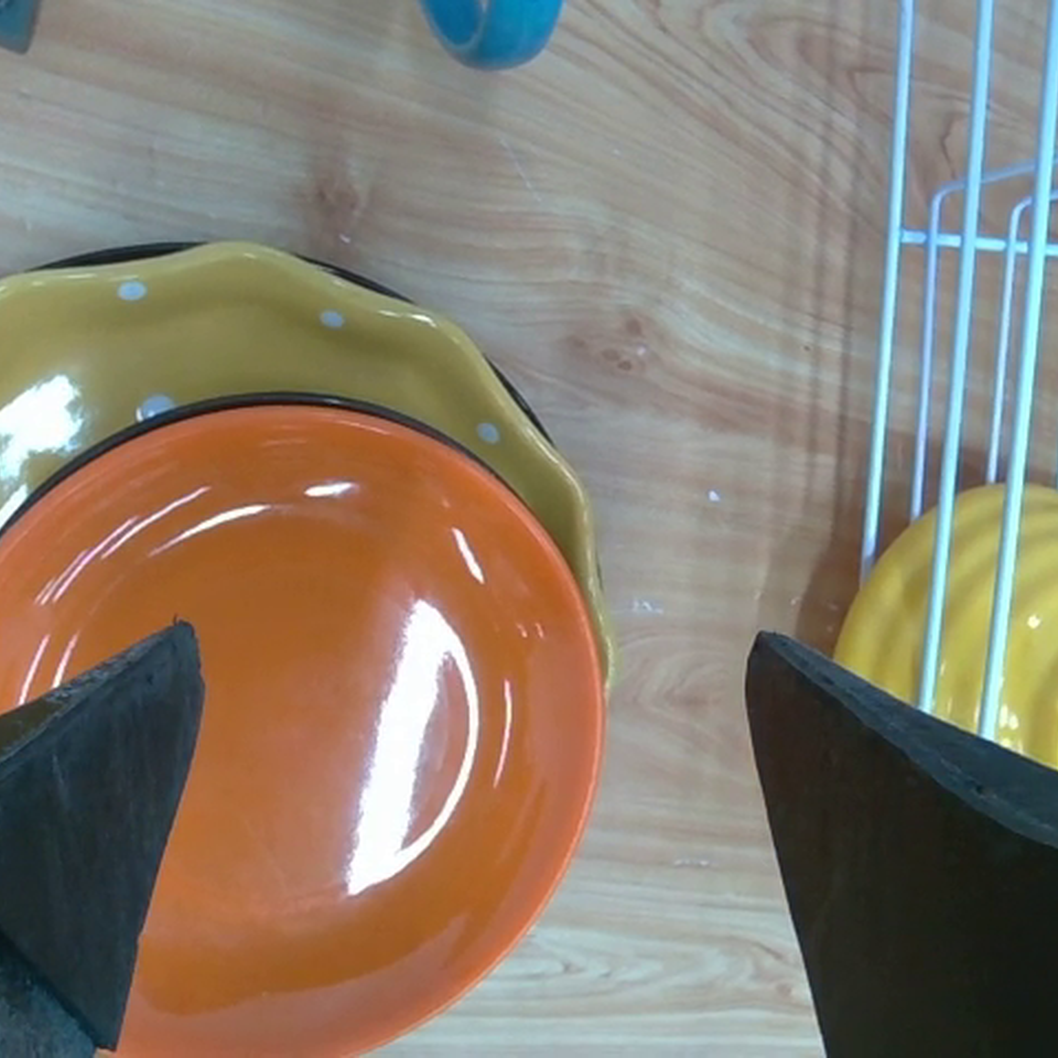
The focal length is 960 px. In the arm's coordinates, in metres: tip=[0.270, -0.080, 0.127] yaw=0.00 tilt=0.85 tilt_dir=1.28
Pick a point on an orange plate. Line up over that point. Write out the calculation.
Orange plate: pixel (298, 527)
Going straight down, the gripper lands at: (370, 586)
Offset right in the picture ≈ -0.017 m
Offset up in the picture ≈ 0.014 m
Picture right, in the arm's axes = (cos(yaw), sin(yaw)) = (cos(0.00), sin(0.00)) = (1.000, 0.000)
Picture up, in the arm's axes = (-sin(yaw), cos(yaw)) = (0.000, 1.000)
Move = offset right × picture right + offset up × picture up = -0.017 × (1.000, 0.000) + 0.014 × (0.000, 1.000) = (-0.017, 0.014) m
Goal = tip + move = (0.270, -0.080) + (-0.017, 0.014) = (0.253, -0.066) m
Length of the move = √((-0.017)² + 0.014²) = 0.022 m
Already lined up (within 0.02 m)? 0.022 ≥ 0.02, so no
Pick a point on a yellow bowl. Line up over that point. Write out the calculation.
Yellow bowl: pixel (882, 633)
Going straight down, the gripper lands at: (370, 586)
Offset right in the picture ≈ 0.152 m
Offset up in the picture ≈ -0.019 m
Picture right, in the arm's axes = (cos(yaw), sin(yaw)) = (cos(0.00), sin(0.00)) = (1.000, 0.000)
Picture up, in the arm's axes = (-sin(yaw), cos(yaw)) = (0.000, 1.000)
Move = offset right × picture right + offset up × picture up = 0.152 × (1.000, 0.000) + (-0.019) × (0.000, 1.000) = (0.152, -0.019) m
Goal = tip + move = (0.270, -0.080) + (0.152, -0.019) = (0.422, -0.099) m
Length of the move = √(0.152² + (-0.019)²) = 0.153 m
Already lined up (within 0.02 m)? 0.153 ≥ 0.02, so no
